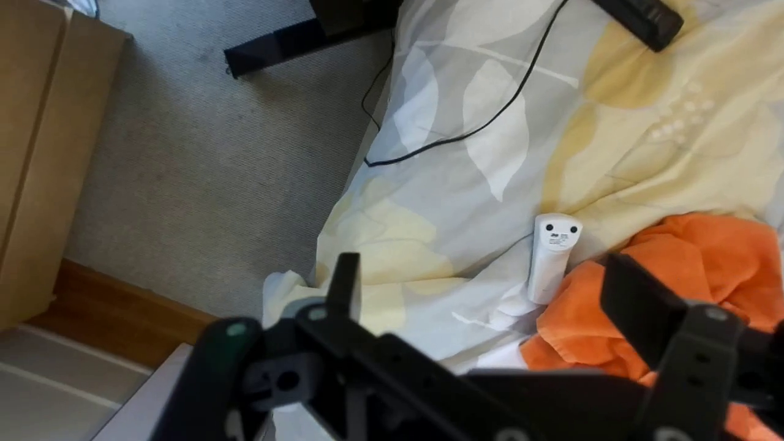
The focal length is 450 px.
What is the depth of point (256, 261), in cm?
137.0
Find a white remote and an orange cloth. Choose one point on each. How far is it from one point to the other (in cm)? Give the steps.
White remote: pixel (551, 263), depth ≈ 63.2 cm
Orange cloth: pixel (713, 260), depth ≈ 64.0 cm
Difference across the image ≈ 23.3 cm
Depth difference = 64.0 - 63.2 = 0.8 cm
Distance = sqrt(difference across the image^2 + depth difference^2) = sqrt(23.3^2 + 0.8^2) = 23.3 cm
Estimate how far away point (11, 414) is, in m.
1.07
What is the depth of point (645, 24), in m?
0.59
